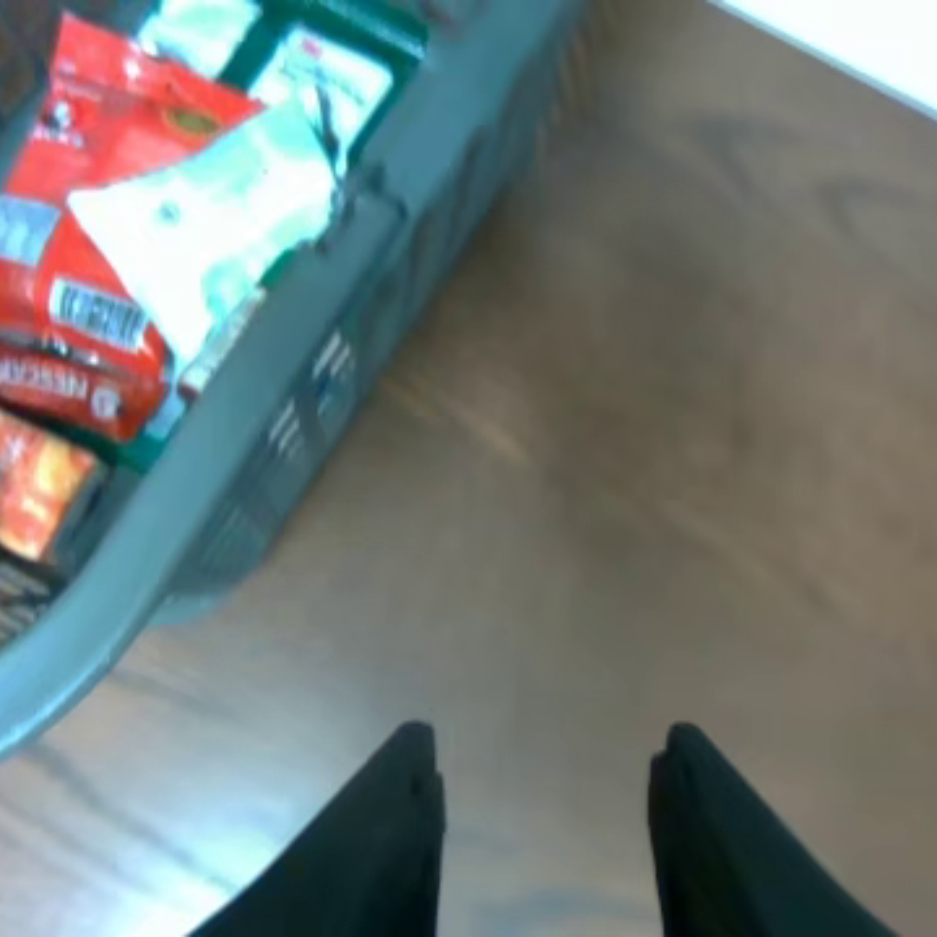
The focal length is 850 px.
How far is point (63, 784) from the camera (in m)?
0.40
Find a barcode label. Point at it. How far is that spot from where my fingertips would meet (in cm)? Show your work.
Where the fingertips would meet: pixel (531, 768), depth: about 9.5 cm
Barcode label: pixel (84, 308), depth: about 38.8 cm
Ahead = object depth - fingertip depth = 38.8 - 9.5 = 29.3 cm
Right of the fingertips: about -20.9 cm
Down from the fingertips: about -10.8 cm
Straight-line distance = sqrt(ahead^2 + right^2 + down^2) = sqrt(29.3^2 + (-20.9)^2 + (-10.8)^2) = 37.6 cm
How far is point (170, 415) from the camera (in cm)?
40.6
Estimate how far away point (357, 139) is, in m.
0.46
